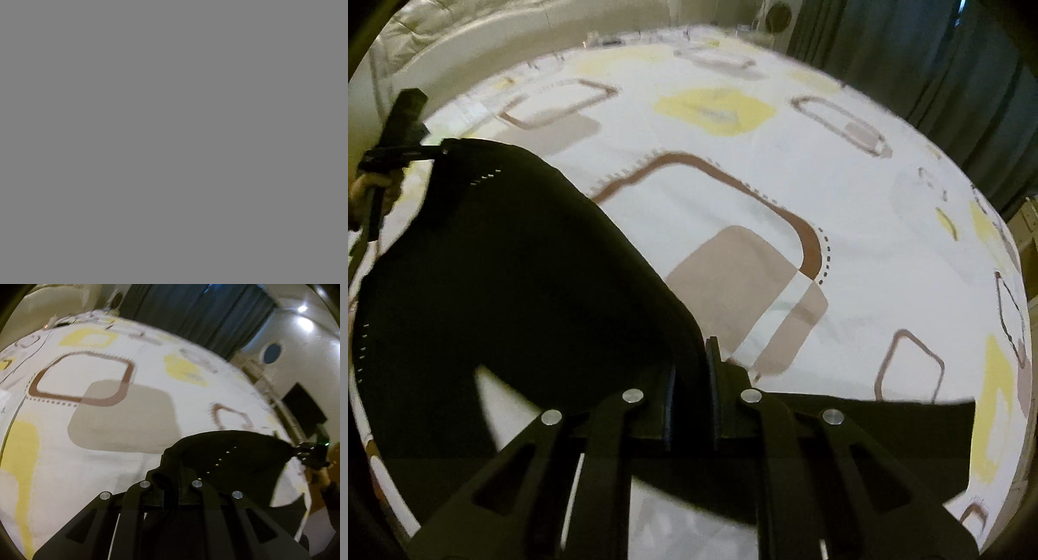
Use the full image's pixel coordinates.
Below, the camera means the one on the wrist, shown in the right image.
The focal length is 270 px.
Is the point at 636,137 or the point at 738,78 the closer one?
the point at 636,137

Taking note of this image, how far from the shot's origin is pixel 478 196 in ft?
0.500

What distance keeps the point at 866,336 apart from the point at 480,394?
347 millimetres

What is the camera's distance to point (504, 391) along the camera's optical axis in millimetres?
150

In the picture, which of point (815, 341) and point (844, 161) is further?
point (844, 161)

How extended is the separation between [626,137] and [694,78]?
0.326m

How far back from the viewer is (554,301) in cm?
13.5

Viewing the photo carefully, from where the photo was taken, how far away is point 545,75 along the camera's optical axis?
499 mm

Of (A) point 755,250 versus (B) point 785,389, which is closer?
(B) point 785,389

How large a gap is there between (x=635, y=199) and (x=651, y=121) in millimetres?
182

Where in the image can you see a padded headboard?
(455, 56)

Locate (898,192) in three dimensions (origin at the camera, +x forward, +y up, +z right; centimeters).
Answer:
(36.2, 15.8, 38.4)

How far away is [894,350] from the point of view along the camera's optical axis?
207 millimetres

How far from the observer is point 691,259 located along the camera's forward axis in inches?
9.18

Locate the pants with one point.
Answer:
[511, 267]

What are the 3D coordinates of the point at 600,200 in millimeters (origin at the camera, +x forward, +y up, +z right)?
(258, 82, -96)

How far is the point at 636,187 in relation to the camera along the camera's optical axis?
272 mm

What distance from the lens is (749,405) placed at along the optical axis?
72 mm
